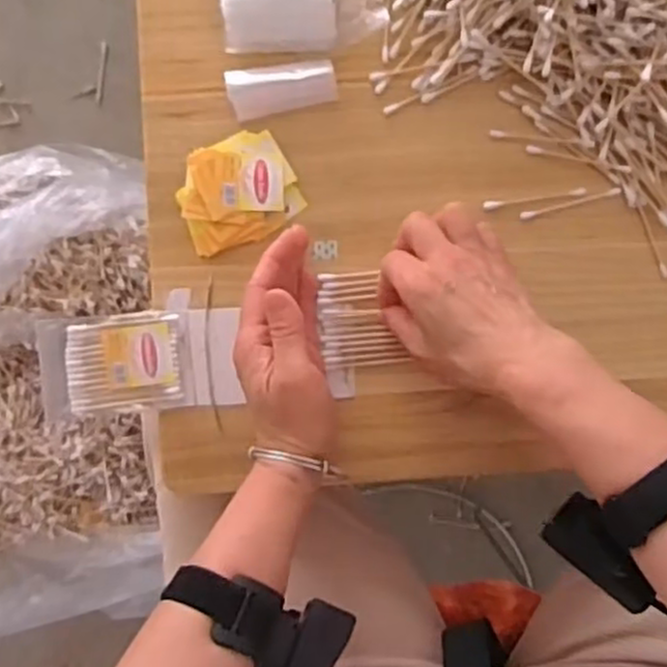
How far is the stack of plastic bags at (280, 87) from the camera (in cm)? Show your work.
Opposite edges: (227, 98), (335, 76)
True span ≈ 6.9 cm
Apparent span = √((335 − 227)² + (98 − 76)²) = 110 px
Focal length ≈ 750 px
Distance from the camera = focal length × true span / apparent span = 750 × 6.9 / 110 = 47.0 cm
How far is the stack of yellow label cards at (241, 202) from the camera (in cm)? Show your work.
Opposite edges: (181, 215), (294, 171)
True span ≈ 7.6 cm
Apparent span = √((294 − 181)² + (215 − 171)²) = 121 px
Distance from the camera = focal length × true span / apparent span = 750 × 7.6 / 121 = 47.1 cm
